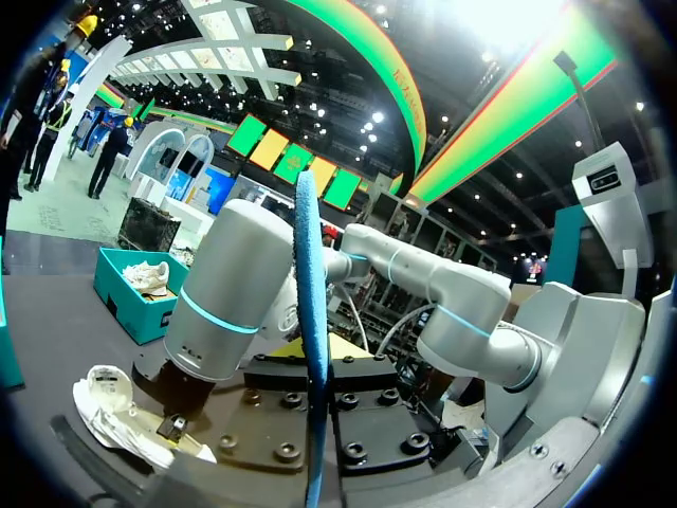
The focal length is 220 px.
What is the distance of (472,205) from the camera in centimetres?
610.7

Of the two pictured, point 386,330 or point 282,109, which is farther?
point 282,109

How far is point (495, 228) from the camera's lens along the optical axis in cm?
628.4

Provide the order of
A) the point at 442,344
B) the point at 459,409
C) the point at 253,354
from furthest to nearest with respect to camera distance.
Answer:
the point at 459,409, the point at 253,354, the point at 442,344

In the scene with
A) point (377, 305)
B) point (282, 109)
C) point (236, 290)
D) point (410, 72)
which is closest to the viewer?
point (236, 290)

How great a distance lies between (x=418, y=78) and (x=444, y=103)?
0.79 meters

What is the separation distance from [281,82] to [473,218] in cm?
728.3

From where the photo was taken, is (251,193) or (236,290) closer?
(236,290)

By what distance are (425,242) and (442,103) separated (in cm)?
374.0

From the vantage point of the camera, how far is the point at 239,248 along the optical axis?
0.606ft

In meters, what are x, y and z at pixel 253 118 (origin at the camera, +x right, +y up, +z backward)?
(-2.652, 4.643, -6.370)

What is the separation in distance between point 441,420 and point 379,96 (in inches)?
209.70

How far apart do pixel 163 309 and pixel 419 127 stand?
17.655 ft

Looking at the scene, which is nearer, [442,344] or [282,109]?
[442,344]

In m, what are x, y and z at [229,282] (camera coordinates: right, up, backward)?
(-0.089, -0.025, -0.182)

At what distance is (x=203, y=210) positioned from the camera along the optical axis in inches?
234.23

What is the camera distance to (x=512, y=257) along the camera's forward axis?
6427mm

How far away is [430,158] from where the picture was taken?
5358 mm

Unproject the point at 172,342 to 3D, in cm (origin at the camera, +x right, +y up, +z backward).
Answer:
(-16.1, -9.1, -17.4)

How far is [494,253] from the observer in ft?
21.63

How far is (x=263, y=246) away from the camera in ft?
0.63

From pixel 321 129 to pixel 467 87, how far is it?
15.941ft

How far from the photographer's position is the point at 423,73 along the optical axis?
3.17 metres
